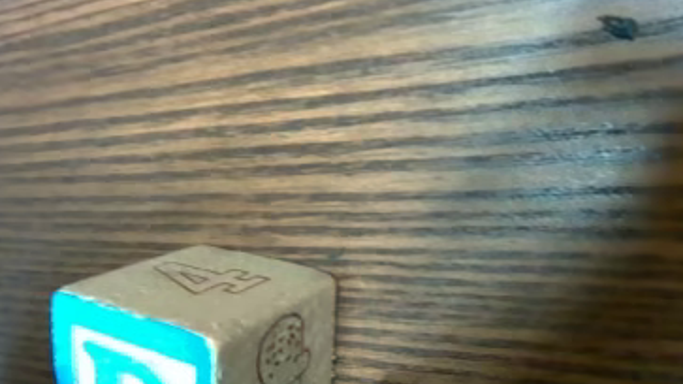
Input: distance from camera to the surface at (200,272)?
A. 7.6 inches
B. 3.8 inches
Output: B
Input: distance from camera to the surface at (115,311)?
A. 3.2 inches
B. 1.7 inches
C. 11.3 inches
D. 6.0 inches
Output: A
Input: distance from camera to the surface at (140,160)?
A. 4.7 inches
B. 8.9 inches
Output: A
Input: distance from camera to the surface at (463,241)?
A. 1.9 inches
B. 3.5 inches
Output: B
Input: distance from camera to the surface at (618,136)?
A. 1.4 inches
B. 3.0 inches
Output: B
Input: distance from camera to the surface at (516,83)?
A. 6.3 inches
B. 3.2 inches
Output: B
